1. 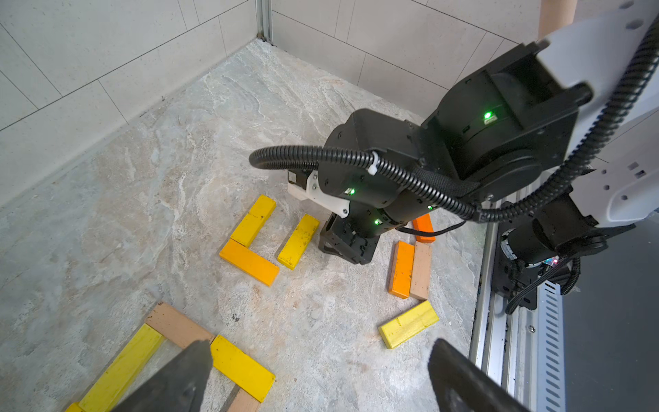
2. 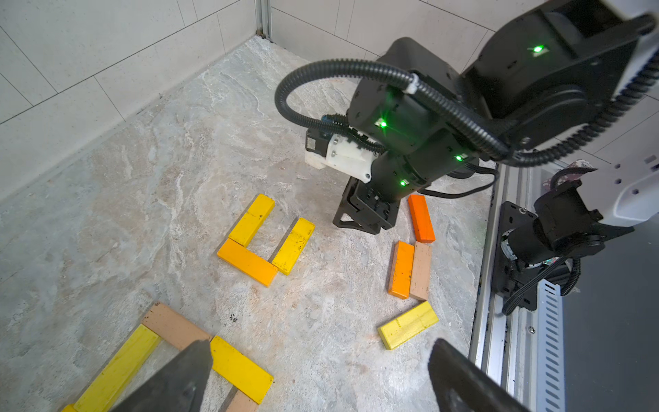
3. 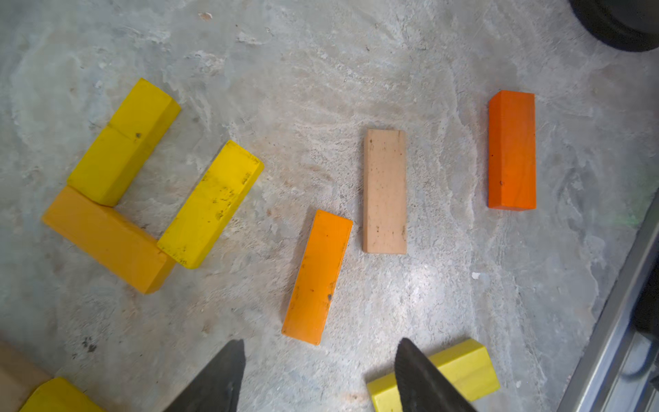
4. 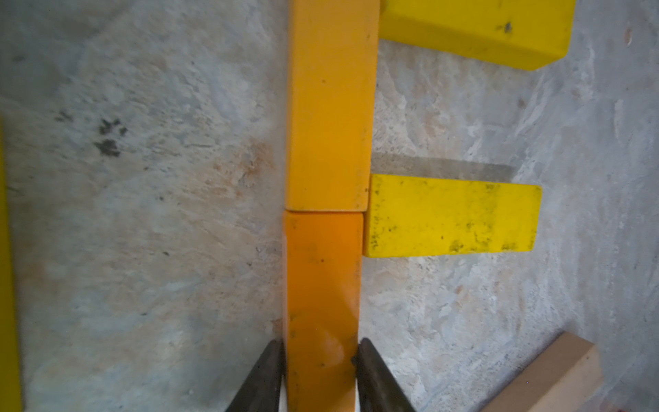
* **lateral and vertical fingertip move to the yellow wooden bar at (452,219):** right by 5.4 cm, up by 4.4 cm
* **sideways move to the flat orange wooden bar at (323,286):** right by 0.1 cm
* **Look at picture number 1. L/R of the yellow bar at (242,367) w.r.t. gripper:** left
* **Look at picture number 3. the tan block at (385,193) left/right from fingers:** right by 4.8 cm
